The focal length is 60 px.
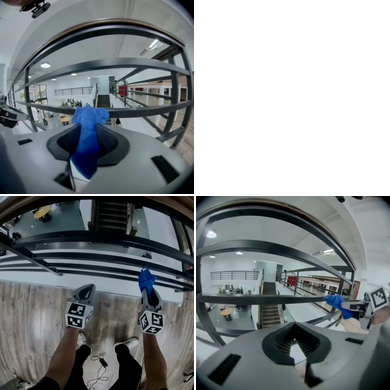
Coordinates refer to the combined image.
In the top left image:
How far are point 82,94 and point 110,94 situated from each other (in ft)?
10.092

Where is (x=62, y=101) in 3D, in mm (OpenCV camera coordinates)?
(-5813, 776, 8421)

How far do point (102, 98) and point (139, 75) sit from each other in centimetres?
440.0

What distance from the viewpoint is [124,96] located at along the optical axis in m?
1.615

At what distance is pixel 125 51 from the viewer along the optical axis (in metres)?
3.312

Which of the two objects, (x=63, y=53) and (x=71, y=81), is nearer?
(x=63, y=53)

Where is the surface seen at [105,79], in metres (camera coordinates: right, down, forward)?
(1.199, -2.303, 7.272)

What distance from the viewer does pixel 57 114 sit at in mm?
6600

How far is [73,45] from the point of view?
99.22 inches

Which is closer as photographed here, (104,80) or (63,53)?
(63,53)

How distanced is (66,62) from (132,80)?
6.640 meters

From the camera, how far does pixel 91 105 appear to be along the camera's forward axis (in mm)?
3771

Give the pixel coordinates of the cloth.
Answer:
(87, 128)

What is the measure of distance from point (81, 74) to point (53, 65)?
3133mm

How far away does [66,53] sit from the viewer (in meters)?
3.073

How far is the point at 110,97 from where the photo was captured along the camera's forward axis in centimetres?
496.2

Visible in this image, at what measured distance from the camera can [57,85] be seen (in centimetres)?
687.9

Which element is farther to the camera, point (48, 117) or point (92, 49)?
point (48, 117)
